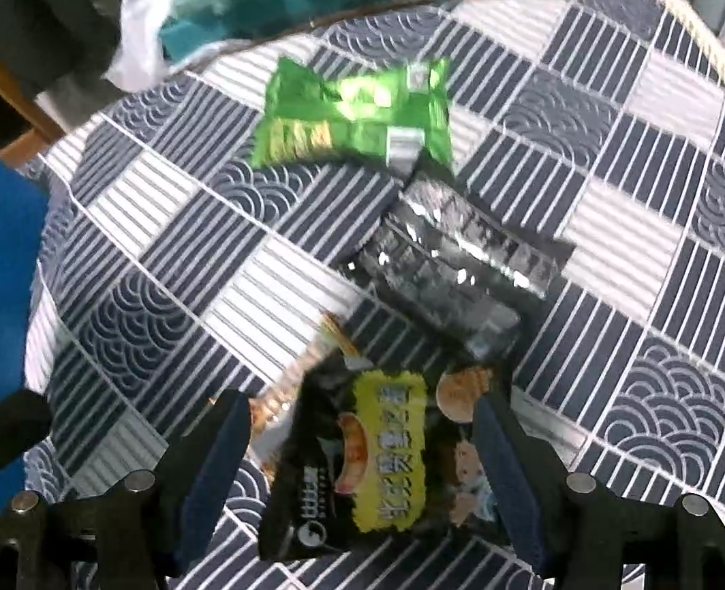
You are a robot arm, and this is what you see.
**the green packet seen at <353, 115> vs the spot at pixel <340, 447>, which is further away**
Looks like the green packet seen at <353, 115>.

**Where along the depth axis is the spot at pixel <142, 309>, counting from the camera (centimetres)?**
Estimated at 25.6cm.

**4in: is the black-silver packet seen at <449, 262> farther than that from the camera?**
Yes

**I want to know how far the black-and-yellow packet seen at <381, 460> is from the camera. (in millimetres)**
About 152mm from the camera.

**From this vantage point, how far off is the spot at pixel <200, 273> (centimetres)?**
Roughly 26.1cm.

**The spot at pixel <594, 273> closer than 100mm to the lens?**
No

